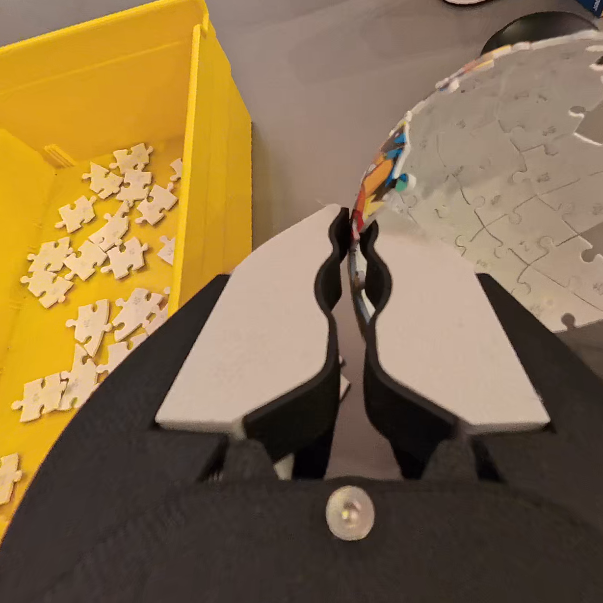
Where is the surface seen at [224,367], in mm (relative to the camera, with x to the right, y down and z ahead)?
(-13, 11, 77)

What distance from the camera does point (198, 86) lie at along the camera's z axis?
205mm

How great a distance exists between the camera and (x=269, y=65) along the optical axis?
0.337 metres

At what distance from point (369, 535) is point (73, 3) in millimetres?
656

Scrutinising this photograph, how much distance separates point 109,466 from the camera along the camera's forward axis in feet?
0.218

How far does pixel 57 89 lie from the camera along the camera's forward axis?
297 millimetres

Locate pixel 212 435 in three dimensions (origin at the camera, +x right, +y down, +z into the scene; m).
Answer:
(-0.013, 0.020, 0.068)

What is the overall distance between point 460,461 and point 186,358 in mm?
50

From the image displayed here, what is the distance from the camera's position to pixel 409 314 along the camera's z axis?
8.2 centimetres

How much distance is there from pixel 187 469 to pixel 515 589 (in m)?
0.044

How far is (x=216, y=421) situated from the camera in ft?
0.228

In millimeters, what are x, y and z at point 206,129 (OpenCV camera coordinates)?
(-51, -97, 215)

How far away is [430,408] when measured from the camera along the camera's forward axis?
2.61 inches

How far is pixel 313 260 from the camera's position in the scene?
99mm

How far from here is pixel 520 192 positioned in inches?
6.63
